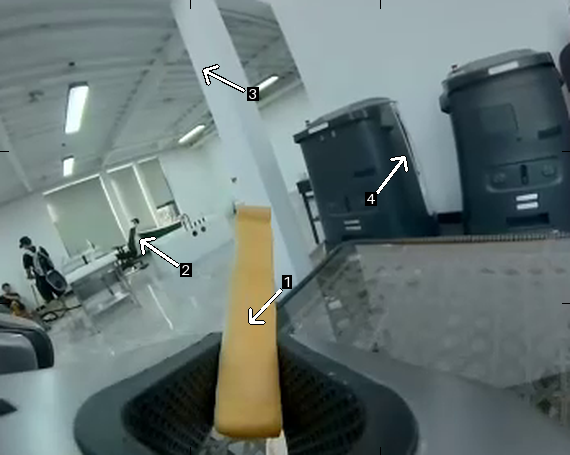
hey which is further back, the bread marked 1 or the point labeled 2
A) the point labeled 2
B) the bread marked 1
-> A
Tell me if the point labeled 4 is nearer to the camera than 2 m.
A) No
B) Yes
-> B
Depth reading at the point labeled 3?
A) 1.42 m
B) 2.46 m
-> A
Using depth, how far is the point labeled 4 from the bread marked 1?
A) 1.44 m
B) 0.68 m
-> A
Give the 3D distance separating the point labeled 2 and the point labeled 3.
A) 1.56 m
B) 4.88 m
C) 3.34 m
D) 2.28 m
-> B
